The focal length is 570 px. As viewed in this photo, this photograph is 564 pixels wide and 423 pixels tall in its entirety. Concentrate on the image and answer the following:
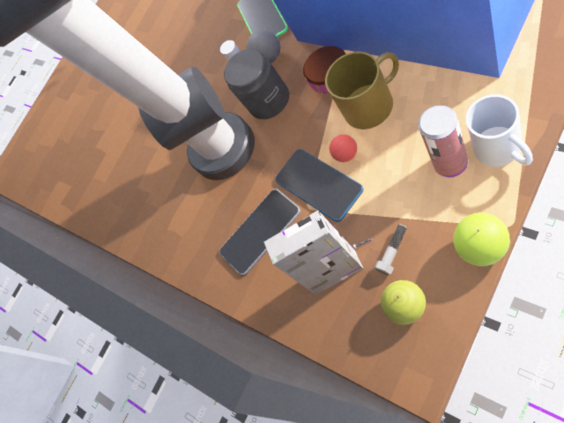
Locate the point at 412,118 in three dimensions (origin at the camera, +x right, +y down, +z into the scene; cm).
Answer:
(22.0, -15.6, 95.1)

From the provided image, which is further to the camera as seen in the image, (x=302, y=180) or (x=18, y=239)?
(x=302, y=180)

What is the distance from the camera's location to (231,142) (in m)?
1.038

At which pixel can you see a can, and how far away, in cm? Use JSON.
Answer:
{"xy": [443, 141], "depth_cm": 78.1}

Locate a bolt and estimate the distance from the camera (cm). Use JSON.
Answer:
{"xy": [390, 251], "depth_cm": 85.7}

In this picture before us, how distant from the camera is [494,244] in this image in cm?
76.0

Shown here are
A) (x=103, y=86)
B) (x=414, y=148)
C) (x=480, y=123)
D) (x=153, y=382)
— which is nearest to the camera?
(x=480, y=123)

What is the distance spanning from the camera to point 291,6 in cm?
101.2

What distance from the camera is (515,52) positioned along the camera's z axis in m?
0.921

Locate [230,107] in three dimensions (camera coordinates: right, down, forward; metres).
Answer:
(-0.103, -0.208, 1.127)

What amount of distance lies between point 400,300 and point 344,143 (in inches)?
11.22

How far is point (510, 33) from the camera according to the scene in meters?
0.888

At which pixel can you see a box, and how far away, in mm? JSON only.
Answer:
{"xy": [313, 254], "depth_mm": 781}

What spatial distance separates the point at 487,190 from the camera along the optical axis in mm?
853

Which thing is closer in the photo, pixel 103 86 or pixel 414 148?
pixel 414 148

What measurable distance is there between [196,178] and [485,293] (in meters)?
0.569

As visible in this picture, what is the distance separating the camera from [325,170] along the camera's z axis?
0.972 metres

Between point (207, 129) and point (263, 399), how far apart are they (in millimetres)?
732

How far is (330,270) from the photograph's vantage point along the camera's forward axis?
846 mm

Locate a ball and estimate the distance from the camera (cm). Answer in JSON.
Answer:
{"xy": [265, 44], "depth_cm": 107.3}

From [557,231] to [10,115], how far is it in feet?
7.342
